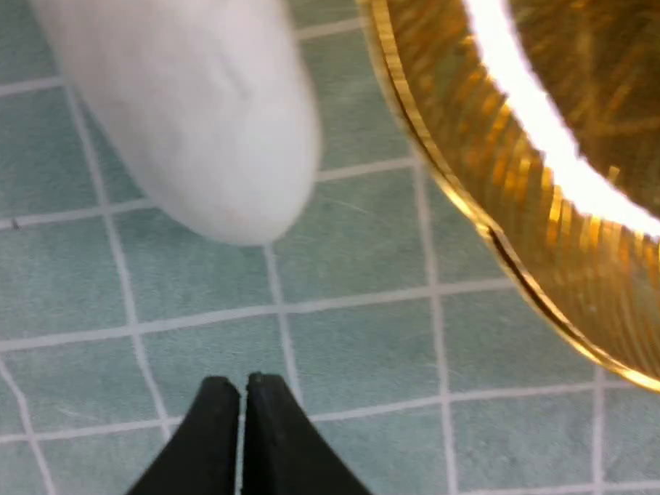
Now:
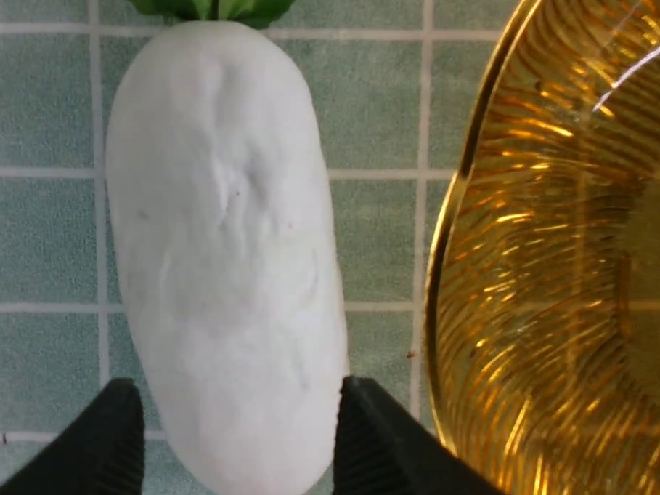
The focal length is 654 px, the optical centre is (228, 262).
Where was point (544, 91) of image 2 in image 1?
out of view
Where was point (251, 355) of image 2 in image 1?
[176, 67]
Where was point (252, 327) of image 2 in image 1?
[170, 35]
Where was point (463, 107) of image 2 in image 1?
out of view
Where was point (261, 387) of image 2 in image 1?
[194, 102]
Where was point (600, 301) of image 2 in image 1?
out of view
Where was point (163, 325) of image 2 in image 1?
[85, 54]
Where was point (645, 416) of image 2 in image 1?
out of view
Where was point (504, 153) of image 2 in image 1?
out of view
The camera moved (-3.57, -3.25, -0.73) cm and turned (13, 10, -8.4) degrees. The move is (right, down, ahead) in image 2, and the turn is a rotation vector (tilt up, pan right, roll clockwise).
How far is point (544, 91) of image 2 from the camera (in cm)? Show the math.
Match in image 1: out of view, so can't triangulate
Estimated depth ≈ 18.5 cm
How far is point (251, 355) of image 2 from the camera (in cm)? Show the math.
Match in image 1: (176, 67)
Lens distortion: small
With the camera's turn undone = (176, 67) rotated by (-13, -10, 8.4) degrees = (81, 204)
Shift in x = 81 - 251 = -170 px
Pixels from centre = 81 - 228 = -147 px
Depth = (focal length * move right - pixels from centre * move ahead) / shift = (654 * (-3.57) - (-147) * (-0.73)) / (-170) = (-2334.78 - 107.31) / (-170) = -2442.09 / (-170) = 14.4 cm
